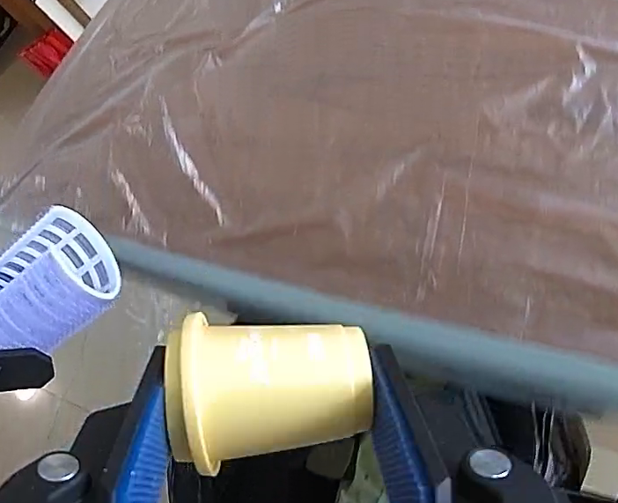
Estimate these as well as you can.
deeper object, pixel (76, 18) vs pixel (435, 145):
pixel (76, 18)
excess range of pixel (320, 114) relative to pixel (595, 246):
88 millimetres
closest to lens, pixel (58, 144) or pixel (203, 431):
pixel (203, 431)
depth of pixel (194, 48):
348 millimetres
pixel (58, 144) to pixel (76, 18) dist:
1905 millimetres
